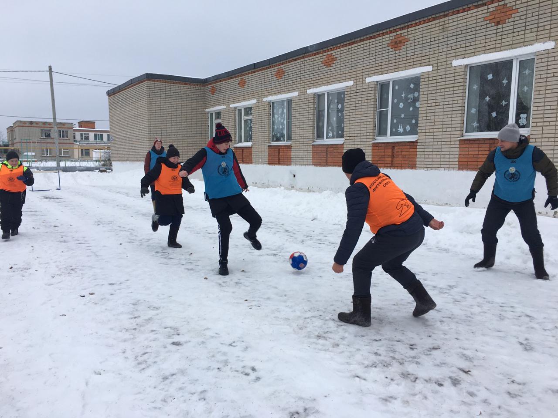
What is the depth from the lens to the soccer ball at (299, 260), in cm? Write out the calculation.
Opposite edges: (298, 251), (298, 270)
Real span across the line of sight ~ 25.7 cm
Apparent span = 270 - 251 = 19 px
Focal length ~ 390 px
Distance = focal length * real span / apparent span = 390 * 25.7 / 19 = 527.5 cm
